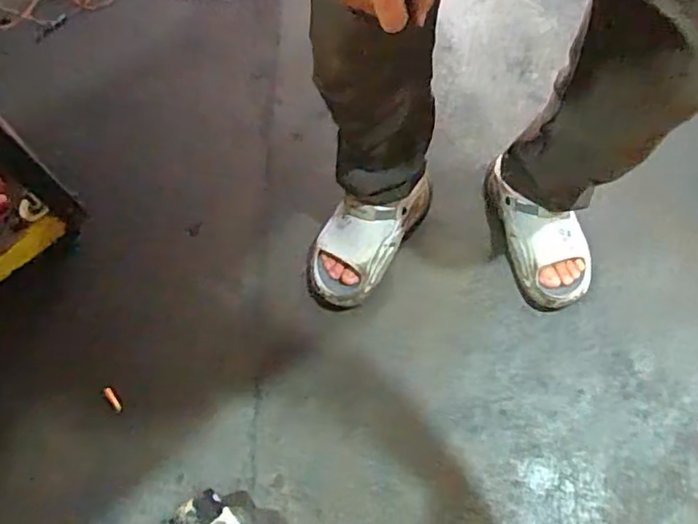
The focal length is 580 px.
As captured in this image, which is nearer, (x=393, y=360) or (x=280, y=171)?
(x=393, y=360)

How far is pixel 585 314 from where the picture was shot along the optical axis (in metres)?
0.977

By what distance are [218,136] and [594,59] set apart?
0.789 m

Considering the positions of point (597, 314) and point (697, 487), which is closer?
point (697, 487)

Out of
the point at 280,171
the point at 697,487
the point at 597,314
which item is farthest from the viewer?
the point at 280,171

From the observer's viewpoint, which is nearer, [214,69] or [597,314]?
[597,314]

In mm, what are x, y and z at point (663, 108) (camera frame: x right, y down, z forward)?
(339, -166, 595)

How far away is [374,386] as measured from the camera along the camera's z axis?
3.183 ft

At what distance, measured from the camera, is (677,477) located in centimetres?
87.3

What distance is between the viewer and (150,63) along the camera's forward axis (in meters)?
1.264

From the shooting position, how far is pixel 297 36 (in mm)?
1229

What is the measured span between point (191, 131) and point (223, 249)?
0.280 m

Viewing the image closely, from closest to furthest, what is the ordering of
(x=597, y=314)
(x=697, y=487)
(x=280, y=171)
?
(x=697, y=487)
(x=597, y=314)
(x=280, y=171)

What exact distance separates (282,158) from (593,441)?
733 millimetres

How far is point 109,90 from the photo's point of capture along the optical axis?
124.3cm

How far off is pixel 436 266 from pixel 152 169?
0.610 metres

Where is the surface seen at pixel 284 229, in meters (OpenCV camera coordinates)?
(-0.117, -0.065, 1.092)

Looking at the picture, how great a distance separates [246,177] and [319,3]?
1.869 feet

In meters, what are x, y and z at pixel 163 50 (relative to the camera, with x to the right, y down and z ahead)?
(-0.407, -0.473, 1.274)

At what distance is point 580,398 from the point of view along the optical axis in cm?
92.2

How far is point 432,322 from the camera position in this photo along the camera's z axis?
3.247 ft

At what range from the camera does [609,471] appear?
880mm

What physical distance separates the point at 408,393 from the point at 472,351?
0.124 m
